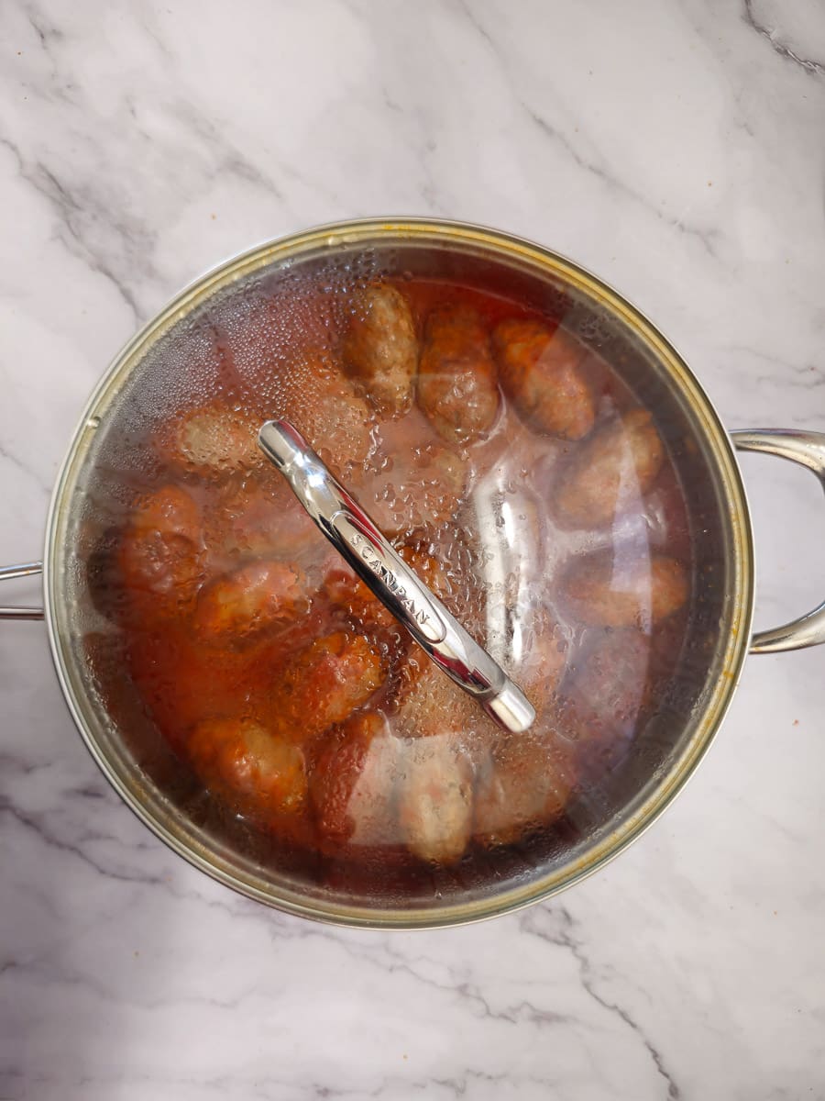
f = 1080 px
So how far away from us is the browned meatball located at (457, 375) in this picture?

16.8 inches

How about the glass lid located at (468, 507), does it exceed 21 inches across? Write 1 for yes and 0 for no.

0

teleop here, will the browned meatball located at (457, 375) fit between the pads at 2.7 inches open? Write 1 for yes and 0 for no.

1

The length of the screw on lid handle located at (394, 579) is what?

5.6 inches

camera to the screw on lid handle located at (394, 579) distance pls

14.7 inches

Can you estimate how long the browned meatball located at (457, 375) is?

2.1 inches

